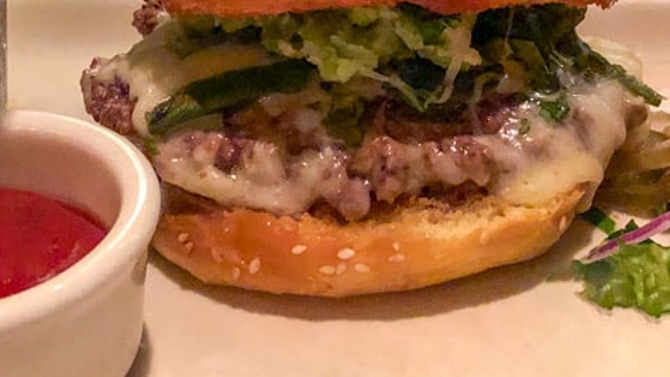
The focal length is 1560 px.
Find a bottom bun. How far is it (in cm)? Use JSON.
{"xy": [357, 244], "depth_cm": 34.4}
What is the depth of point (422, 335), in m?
0.341
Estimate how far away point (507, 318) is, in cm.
34.6
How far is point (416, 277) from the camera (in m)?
0.348
